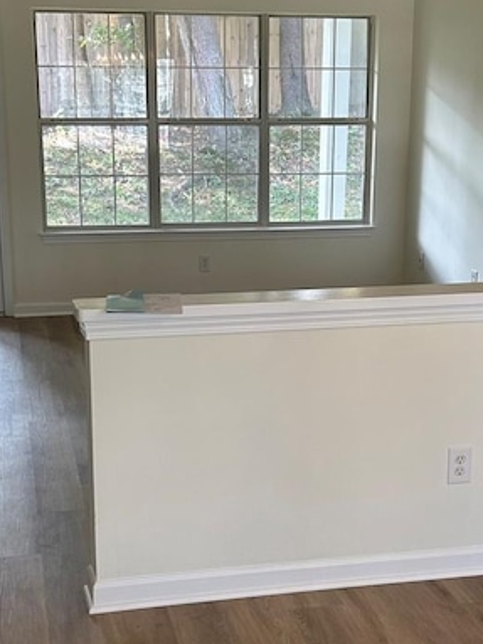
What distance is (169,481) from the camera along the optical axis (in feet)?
8.95

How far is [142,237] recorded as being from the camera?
6.75 m

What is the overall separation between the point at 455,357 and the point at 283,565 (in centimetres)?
79

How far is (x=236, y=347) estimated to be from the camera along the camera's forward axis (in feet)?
8.78

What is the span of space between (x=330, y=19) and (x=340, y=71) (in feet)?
1.16

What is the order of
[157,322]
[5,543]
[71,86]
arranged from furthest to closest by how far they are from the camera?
[71,86], [5,543], [157,322]

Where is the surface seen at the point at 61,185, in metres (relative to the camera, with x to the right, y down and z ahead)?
(-1.21, -0.91, 6.68)

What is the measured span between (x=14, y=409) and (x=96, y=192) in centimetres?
251

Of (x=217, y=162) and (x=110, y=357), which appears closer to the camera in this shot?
(x=110, y=357)

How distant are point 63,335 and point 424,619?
3774 mm

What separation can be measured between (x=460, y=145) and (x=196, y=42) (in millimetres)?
1920

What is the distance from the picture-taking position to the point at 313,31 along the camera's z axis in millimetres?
6853

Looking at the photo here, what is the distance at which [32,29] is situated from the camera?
6.36 metres

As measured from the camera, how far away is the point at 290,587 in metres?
2.86

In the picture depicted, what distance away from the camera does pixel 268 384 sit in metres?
2.72

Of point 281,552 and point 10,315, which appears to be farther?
point 10,315

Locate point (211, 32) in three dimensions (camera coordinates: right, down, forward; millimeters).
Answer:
(-202, -1935, 6686)

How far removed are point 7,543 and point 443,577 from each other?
139 centimetres

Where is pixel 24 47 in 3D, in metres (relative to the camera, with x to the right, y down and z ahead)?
(-1.38, -1.74, 6.36)

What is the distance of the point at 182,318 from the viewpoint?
2600mm

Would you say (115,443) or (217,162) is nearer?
(115,443)

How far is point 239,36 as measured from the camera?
6735mm

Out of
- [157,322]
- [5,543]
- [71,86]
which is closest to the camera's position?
[157,322]
